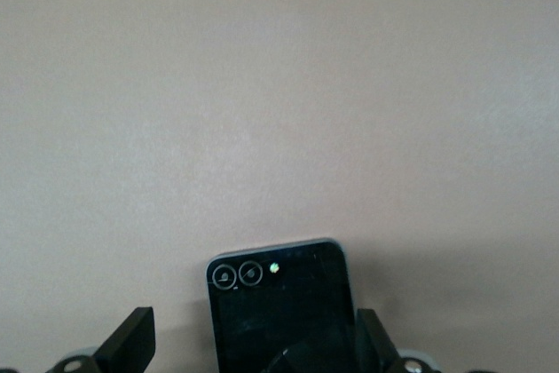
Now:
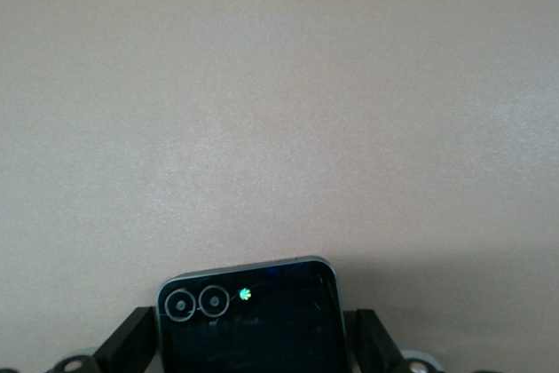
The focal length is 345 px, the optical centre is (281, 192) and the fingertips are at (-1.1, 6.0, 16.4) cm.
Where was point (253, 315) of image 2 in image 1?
[281, 284]
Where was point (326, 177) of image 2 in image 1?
[336, 174]
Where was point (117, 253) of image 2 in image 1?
[169, 237]
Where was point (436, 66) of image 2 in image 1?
[433, 72]
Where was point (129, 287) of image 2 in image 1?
[179, 264]
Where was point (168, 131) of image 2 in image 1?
[206, 139]
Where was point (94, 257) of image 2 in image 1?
[150, 241]
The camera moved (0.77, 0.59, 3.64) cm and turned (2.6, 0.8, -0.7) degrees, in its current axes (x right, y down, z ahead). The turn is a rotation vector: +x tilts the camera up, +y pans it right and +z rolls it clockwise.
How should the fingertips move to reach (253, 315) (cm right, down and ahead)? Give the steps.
In image 1: (281, 284)
Lens distortion: small
Corrected for the turn = (281, 284) rotated by (-2.6, -0.8, 0.7) degrees = (275, 301)
Shift in x = 275 - 253 = 22 px
Pixels from centre = 275 - 281 = -6 px
Depth = (focal length × move right - pixels from centre × move ahead) / shift = (345 × 0.77 - (-6) × 3.64) / 22 = (265.65 - (-21.84)) / 22 = 287.49 / 22 = 13.1 cm
Right of the camera = (x - centre x) × depth / focal length = (253 - 281) × 13.1 / 345 = -1.1 cm
Down from the camera = (y - centre y) × depth / focal length = (315 - 192) × 13.1 / 345 = 4.7 cm
From the fingertips = (right, down, depth) - fingertips = (-1.1, 4.7, 13.1) - (-1.1, 6.0, 16.4) = (0.0, -1.3, -3.3) cm
Between the fingers? maybe
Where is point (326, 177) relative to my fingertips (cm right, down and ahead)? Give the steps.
In image 1: (336, 174)
Lens distortion: small
Corrected for the turn = (336, 174) rotated by (-2.6, -0.8, 0.7) degrees = (331, 190)
Shift in y = 190 - 177 = 13 px
Pixels from centre = 190 - 192 = -2 px
Depth = (focal length × move down - pixels from centre × move ahead) / shift = (345 × 0.59 - (-2) × 3.64) / 13 = (203.55 - (-7.28)) / 13 = 210.83 / 13 = 16.2 cm
Right of the camera = (x - centre x) × depth / focal length = (326 - 281) × 16.2 / 345 = 2.1 cm
Down from the camera = (y - centre y) × depth / focal length = (177 - 192) × 16.2 / 345 = -0.7 cm
From the fingertips = (right, down, depth) - fingertips = (2.1, -0.7, 16.2) - (-1.1, 6.0, 16.4) = (3.2, -6.7, -0.2) cm
Between the fingers? no
